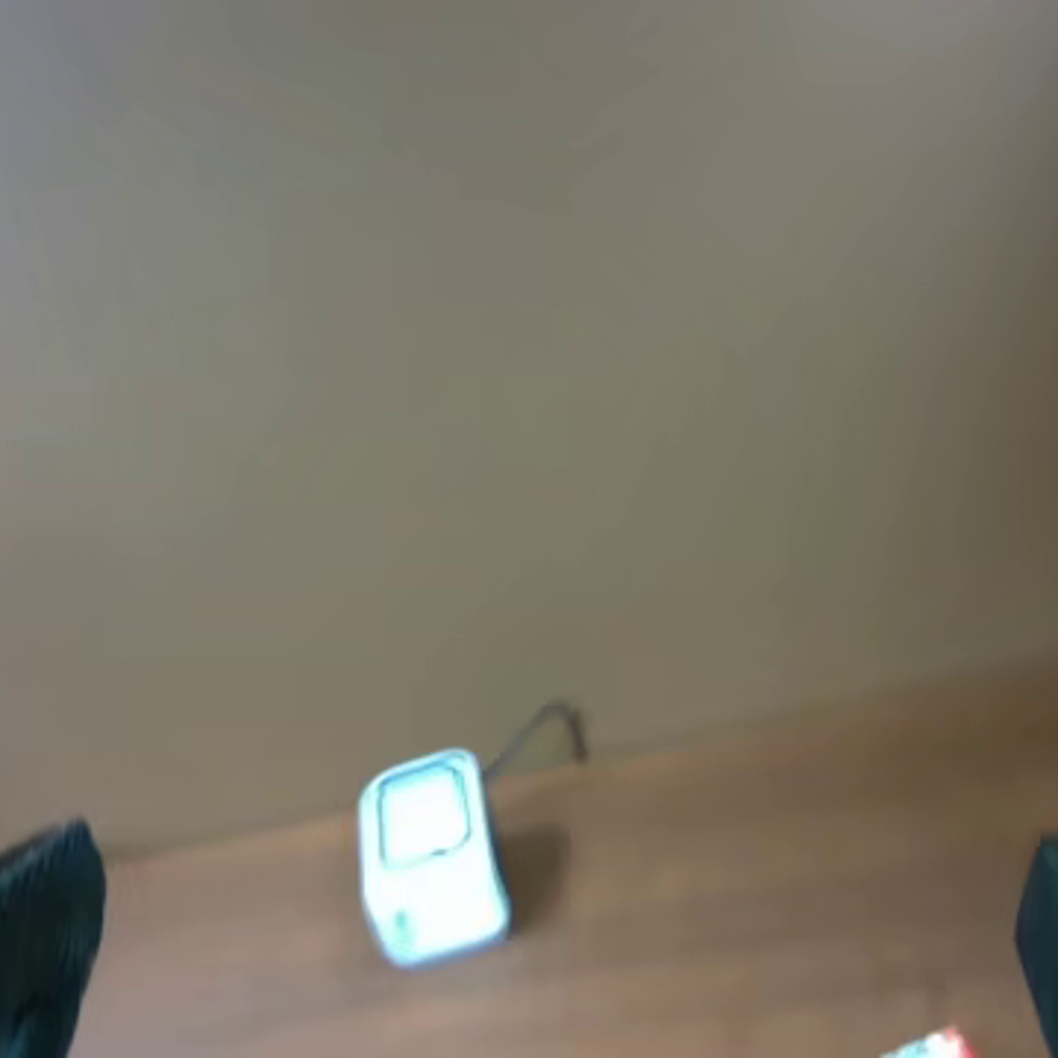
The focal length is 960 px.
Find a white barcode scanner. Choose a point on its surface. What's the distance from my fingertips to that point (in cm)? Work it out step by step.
Where the fingertips would meet: at (559, 876), depth ≈ 9.5 cm
White barcode scanner: at (436, 900), depth ≈ 65.4 cm
Forward = object depth − fingertip depth = 65.4 − 9.5 = 55.9 cm
Right of the fingertips ≈ -8.5 cm
Down from the fingertips ≈ 22.3 cm
Total distance = √(forward² + right² + down²) = √(55.9² + (-8.5)² + 22.3²) = 60.8 cm
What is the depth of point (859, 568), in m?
0.748
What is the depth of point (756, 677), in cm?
79.2
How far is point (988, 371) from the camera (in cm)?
68.0
